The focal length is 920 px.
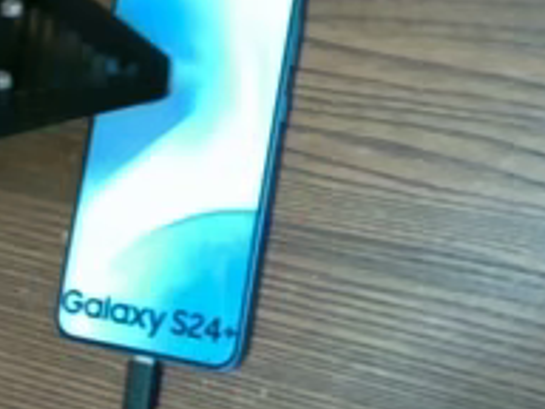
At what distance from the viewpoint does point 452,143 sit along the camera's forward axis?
315 millimetres

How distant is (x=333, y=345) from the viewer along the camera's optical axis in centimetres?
32.1

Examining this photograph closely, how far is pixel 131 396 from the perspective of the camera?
0.340 metres

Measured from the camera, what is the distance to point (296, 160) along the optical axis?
13.09 inches

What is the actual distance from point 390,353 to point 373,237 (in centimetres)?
4.0

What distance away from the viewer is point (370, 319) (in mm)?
318

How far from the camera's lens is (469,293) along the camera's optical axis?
30.8 cm

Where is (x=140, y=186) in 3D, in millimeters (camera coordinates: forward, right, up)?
(344, -48, 7)

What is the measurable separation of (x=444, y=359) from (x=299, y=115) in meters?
0.100

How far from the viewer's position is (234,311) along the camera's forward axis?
0.324 meters

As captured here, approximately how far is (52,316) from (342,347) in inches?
4.51

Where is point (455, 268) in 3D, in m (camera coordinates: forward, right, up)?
(0.310, 0.062, -0.022)

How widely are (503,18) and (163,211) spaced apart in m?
0.139

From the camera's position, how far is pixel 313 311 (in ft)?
1.064

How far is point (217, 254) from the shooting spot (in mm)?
329

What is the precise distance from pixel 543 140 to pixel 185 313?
5.43 inches

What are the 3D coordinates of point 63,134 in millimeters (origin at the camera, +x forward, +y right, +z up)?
(365, -81, 27)
